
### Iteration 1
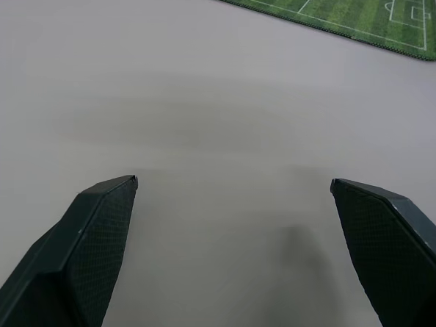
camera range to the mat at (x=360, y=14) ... 10.5 in

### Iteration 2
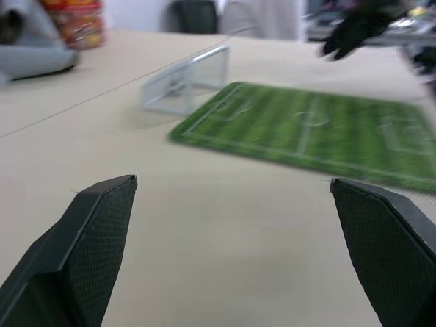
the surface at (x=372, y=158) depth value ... 9.2 in
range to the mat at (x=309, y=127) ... 11.2 in
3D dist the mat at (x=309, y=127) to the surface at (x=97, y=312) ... 10.1 in
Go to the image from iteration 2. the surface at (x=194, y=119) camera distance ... 11.8 in
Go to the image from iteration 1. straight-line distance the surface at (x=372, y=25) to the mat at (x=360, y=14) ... 1.0 in
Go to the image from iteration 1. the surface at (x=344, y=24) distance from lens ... 9.6 in
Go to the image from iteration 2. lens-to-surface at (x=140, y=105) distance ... 13.5 in
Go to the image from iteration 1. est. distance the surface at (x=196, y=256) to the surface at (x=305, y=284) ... 1.5 in
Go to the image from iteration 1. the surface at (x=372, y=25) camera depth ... 9.8 in
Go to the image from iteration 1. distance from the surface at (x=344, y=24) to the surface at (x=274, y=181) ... 7.6 in
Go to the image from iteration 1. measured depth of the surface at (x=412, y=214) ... 2.7 in
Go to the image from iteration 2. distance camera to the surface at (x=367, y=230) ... 3.1 in
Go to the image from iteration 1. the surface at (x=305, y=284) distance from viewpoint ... 3.7 in
